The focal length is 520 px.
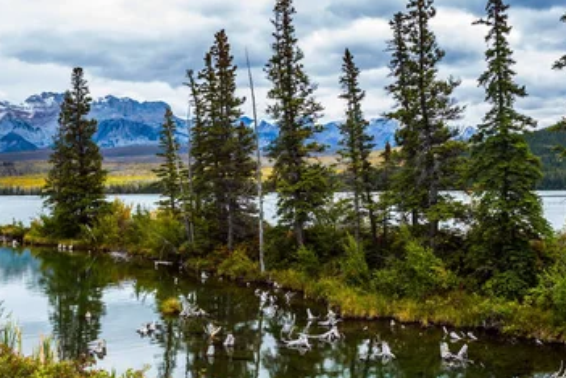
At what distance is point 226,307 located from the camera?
2541 cm

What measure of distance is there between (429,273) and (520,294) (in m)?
3.63

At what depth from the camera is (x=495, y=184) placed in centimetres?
2282

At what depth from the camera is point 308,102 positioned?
1239 inches

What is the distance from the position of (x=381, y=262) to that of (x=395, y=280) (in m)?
3.91

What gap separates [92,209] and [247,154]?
20655 millimetres

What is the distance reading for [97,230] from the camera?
154 feet

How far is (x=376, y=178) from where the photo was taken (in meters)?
29.6

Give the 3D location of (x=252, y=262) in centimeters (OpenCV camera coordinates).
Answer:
(-200, 466, 3337)

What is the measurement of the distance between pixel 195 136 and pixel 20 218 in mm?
47665

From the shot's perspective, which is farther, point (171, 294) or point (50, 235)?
point (50, 235)

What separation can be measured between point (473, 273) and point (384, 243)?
644cm

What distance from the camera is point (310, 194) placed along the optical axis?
30.6 m

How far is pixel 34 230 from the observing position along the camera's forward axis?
51.9 metres

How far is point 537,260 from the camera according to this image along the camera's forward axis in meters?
23.0

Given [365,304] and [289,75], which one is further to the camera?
[289,75]

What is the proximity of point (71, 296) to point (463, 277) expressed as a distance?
1971cm

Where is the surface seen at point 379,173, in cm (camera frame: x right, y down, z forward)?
(543, -89, 2963)

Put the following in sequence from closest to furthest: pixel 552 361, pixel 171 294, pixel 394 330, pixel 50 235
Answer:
pixel 552 361, pixel 394 330, pixel 171 294, pixel 50 235

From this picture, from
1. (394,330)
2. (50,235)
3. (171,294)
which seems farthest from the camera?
(50,235)

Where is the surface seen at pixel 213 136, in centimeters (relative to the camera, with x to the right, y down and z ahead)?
(-504, -380, 3721)

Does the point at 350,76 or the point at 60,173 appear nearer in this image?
the point at 350,76

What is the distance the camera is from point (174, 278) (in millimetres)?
33124
